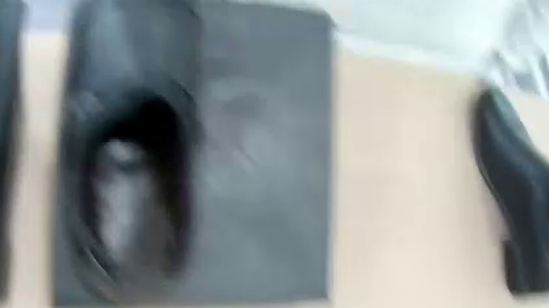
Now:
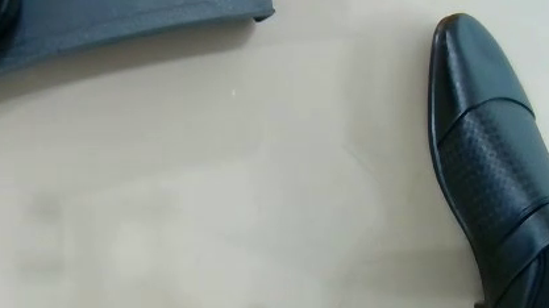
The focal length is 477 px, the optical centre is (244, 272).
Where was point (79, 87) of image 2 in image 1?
out of view
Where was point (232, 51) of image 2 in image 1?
out of view
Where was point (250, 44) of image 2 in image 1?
[303, 307]
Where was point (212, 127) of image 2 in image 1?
out of view
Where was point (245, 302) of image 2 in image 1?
out of view
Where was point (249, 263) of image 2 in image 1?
out of view
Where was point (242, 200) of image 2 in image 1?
out of view
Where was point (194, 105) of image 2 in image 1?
out of view
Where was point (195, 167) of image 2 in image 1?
out of view
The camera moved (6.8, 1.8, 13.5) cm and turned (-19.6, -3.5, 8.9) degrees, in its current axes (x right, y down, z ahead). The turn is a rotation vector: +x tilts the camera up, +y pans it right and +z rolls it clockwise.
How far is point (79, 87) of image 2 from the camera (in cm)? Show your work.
In image 1: out of view, so can't triangulate
Estimated depth ≈ 25.9 cm
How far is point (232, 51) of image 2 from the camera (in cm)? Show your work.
In image 1: out of view, so can't triangulate
Estimated depth ≈ 26.9 cm
